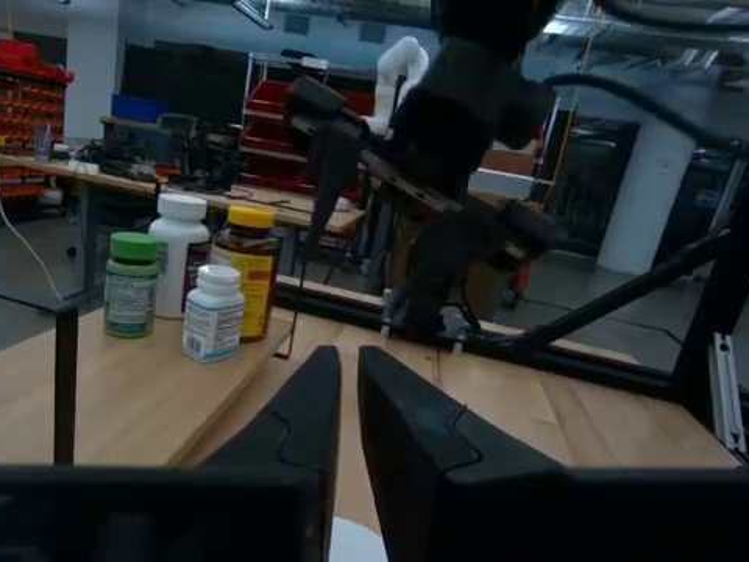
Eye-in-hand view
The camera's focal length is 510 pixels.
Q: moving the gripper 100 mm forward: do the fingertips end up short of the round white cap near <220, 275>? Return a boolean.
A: true
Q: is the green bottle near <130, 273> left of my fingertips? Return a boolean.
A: true
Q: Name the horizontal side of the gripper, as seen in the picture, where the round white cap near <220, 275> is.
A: left
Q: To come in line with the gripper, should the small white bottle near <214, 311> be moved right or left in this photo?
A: right
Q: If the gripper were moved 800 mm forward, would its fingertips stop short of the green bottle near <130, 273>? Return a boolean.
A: false
